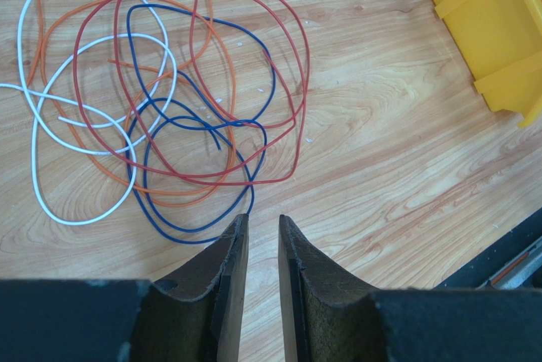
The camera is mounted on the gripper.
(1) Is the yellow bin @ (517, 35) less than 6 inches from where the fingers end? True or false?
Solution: false
